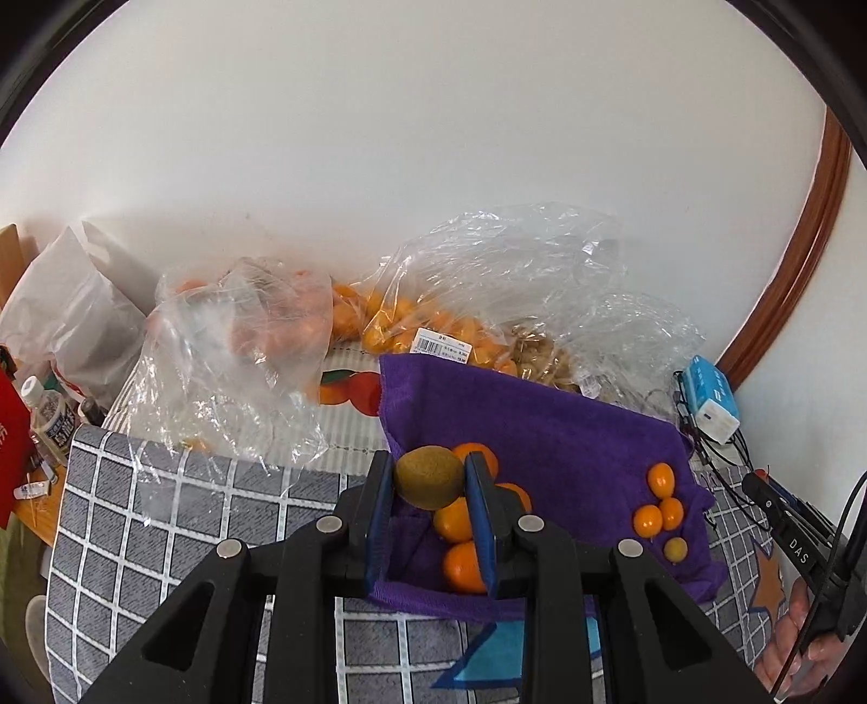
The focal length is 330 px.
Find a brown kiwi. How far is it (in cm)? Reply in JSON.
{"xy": [428, 475], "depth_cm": 11.0}
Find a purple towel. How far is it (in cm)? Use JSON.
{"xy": [582, 455], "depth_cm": 30.6}
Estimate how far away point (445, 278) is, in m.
0.336
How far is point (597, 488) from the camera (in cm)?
28.1
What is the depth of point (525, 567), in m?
0.065
